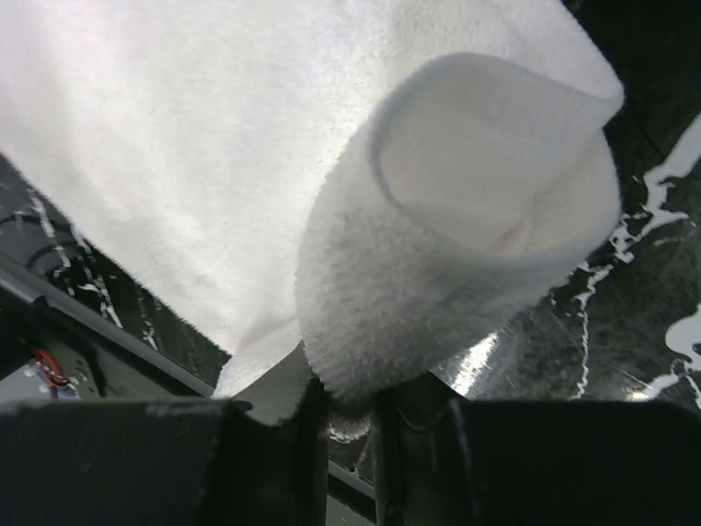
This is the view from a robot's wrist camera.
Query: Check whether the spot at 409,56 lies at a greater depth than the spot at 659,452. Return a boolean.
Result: true
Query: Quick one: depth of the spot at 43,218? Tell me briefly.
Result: Somewhere near 27.1 centimeters.
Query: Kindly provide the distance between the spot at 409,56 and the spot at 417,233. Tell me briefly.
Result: About 5.6 centimeters, straight-line.
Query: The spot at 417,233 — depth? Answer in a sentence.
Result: The depth is 8.3 centimeters.
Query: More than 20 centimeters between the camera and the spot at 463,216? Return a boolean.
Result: false
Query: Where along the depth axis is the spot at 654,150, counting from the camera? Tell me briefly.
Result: 10.2 centimeters, roughly.
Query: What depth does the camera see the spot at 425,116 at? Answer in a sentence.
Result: That's 9.9 centimeters.
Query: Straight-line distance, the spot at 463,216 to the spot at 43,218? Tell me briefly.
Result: Close to 28.5 centimeters.
